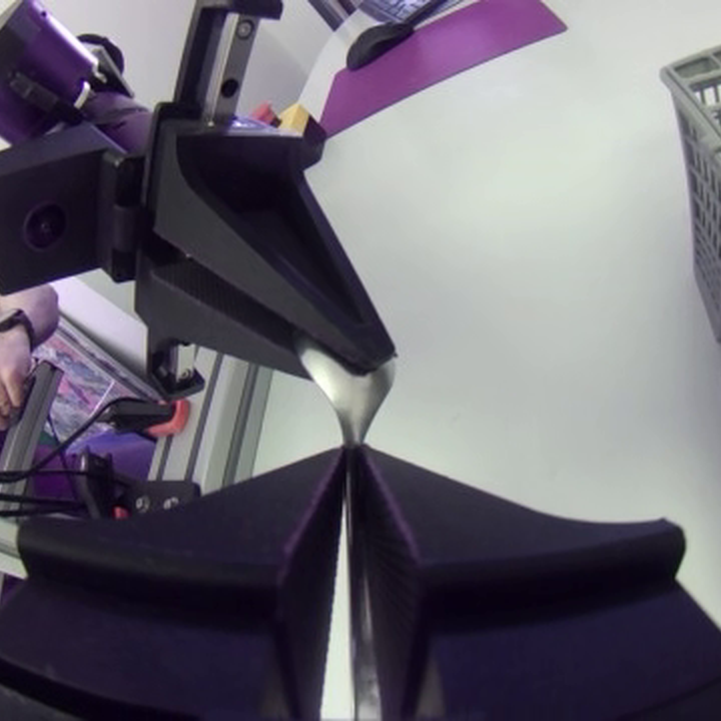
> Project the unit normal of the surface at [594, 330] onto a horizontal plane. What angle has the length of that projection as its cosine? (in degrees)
90°
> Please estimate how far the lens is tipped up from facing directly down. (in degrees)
47°
